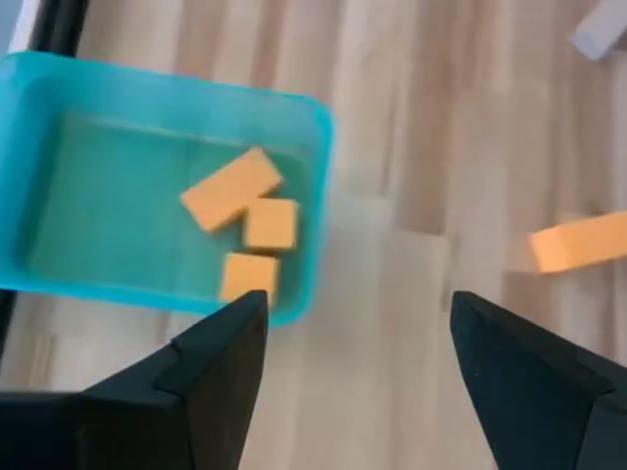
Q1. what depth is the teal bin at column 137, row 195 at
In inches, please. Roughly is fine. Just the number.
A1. 11

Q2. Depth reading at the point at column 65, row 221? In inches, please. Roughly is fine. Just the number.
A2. 11

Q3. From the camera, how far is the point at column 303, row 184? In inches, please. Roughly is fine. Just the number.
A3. 12

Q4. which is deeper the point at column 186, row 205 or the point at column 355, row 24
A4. point at column 355, row 24

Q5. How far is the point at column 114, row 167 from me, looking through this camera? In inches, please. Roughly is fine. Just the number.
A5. 11

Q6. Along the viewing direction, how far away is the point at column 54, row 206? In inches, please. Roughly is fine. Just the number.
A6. 11

